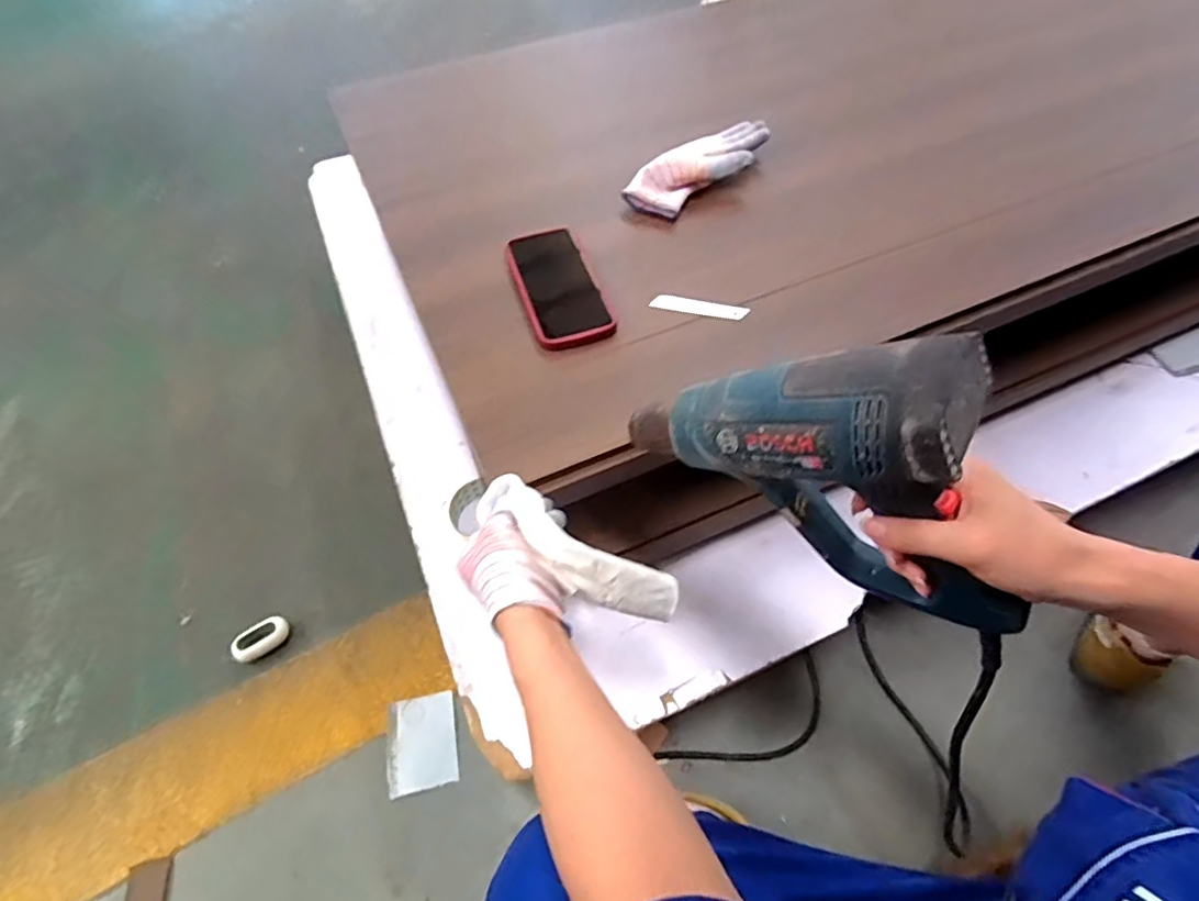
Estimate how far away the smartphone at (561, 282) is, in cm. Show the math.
Edges: (537, 232), (581, 346)
Actual span across the line of sight ~ 12.7 cm
Apparent span = sqrt((581 - 537)**2 + (346 - 232)**2) = 122 px
Focal length ~ 610 px
Distance from the camera = focal length * actual span / apparent span = 610 * 12.7 / 122 = 63.5 cm
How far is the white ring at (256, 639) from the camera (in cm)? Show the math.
Edges: (232, 658), (288, 621)
Actual span across the line of sight ~ 9.2 cm
Apparent span = sqrt((288 - 232)**2 + (658 - 621)**2) = 67 px
Distance from the camera = focal length * actual span / apparent span = 610 * 9.2 / 67 = 83.8 cm
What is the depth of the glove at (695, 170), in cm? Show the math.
Edges: (635, 210), (762, 120)
Actual span across the line of sight ~ 18.4 cm
Apparent span = sqrt((762 - 635)**2 + (210 - 120)**2) = 156 px
Distance from the camera = focal length * actual span / apparent span = 610 * 18.4 / 156 = 71.9 cm
